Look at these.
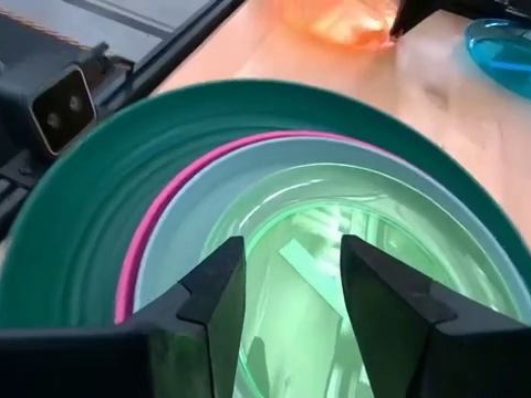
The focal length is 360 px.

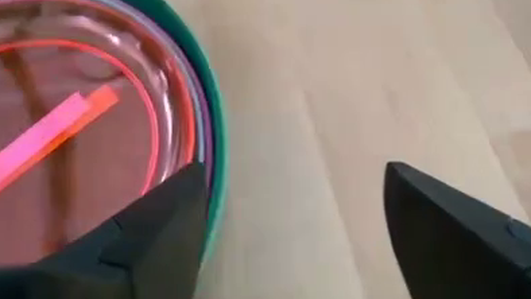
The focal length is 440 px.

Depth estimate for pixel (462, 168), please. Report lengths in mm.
241
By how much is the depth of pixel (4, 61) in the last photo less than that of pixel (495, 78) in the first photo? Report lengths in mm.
169
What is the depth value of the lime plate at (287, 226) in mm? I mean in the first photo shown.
173
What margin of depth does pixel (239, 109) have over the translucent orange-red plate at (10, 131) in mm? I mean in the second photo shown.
49
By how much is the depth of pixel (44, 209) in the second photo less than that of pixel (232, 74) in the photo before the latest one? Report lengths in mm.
127
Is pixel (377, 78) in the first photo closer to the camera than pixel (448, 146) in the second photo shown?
No.
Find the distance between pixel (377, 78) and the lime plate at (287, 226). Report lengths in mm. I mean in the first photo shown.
242
